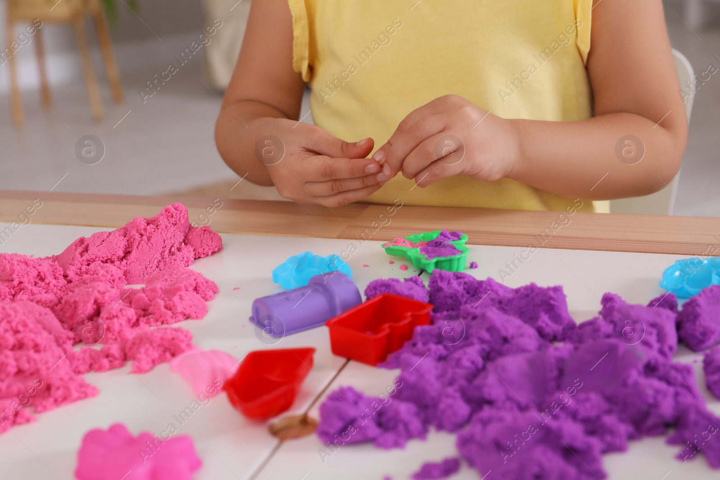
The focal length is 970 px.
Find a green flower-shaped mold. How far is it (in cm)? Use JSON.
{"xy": [423, 257], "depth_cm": 64.4}
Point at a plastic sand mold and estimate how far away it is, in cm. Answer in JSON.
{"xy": [306, 305], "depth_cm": 58.1}
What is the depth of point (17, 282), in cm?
63.3
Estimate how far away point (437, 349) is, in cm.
53.4
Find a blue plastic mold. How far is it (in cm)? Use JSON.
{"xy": [307, 269], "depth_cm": 64.0}
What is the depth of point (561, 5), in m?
0.786
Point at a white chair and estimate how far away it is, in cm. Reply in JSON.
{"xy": [670, 190], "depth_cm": 86.2}
